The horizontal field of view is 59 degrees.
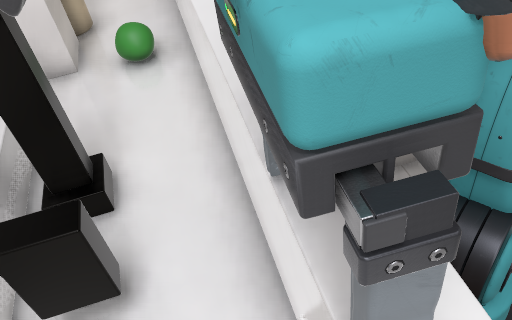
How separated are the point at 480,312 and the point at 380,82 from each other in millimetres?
138

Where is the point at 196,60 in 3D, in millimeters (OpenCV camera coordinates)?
(-84, -140, 640)

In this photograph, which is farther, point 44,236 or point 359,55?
point 44,236

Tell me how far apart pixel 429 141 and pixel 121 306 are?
0.327 meters

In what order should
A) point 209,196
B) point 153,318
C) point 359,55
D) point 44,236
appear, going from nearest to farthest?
point 359,55, point 44,236, point 153,318, point 209,196

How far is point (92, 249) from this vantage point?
304mm

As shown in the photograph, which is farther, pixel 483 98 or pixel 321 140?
pixel 483 98

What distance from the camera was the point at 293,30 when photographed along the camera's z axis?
0.088 m

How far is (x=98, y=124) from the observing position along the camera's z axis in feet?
1.836

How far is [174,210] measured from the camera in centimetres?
43.9

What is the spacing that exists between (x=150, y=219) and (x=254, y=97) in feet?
1.053

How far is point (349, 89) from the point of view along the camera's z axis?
0.300 feet

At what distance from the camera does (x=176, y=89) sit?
0.593 m

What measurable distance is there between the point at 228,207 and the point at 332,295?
0.790ft

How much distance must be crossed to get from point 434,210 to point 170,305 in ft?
0.996

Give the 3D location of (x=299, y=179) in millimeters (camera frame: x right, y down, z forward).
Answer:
(10, 4, 104)

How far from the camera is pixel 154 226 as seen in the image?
16.83 inches

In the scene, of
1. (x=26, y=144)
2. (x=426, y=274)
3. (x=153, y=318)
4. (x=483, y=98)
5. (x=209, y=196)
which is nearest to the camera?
(x=426, y=274)

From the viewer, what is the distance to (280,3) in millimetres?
98

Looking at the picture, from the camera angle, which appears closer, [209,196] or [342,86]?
[342,86]

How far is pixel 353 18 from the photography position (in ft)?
0.290

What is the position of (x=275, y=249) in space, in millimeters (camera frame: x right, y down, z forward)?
(15, 68, 343)
